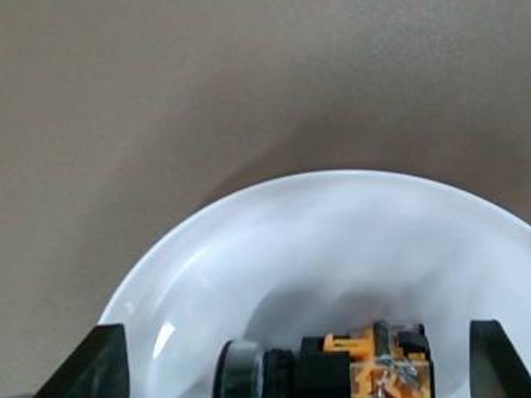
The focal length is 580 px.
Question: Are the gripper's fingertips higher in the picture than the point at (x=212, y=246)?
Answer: No.

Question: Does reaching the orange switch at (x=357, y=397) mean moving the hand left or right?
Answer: Right.

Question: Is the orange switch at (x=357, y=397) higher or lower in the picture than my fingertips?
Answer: Lower.

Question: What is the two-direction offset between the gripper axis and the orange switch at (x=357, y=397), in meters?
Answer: 0.017 m right, then 0.026 m down.

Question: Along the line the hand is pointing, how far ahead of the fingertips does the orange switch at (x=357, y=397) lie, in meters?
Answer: 0.011 m.

